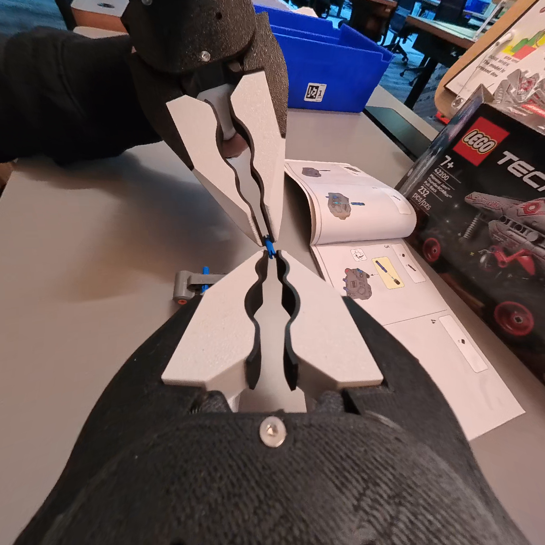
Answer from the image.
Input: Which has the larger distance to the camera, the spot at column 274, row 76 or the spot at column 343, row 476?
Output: The spot at column 274, row 76.
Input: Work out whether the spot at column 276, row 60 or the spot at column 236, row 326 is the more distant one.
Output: The spot at column 276, row 60.
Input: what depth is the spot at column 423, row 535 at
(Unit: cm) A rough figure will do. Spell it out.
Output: Four centimetres.
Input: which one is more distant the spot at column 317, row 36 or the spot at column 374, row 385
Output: The spot at column 317, row 36.
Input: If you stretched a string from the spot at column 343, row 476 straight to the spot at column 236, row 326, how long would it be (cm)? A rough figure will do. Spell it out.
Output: Five centimetres.
